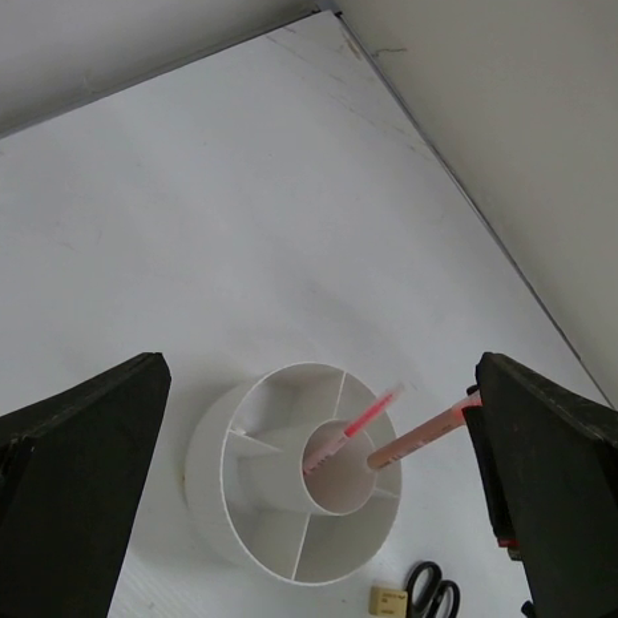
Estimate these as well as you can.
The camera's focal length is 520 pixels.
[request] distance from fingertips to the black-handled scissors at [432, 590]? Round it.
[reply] 0.43 m, roughly.
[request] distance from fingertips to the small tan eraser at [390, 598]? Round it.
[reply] 0.39 m away.
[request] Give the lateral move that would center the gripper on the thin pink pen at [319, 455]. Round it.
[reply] 0.01 m left to line up with the thin pink pen at [319, 455].
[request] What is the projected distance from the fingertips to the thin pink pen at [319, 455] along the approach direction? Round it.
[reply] The thin pink pen at [319, 455]: 0.06 m.
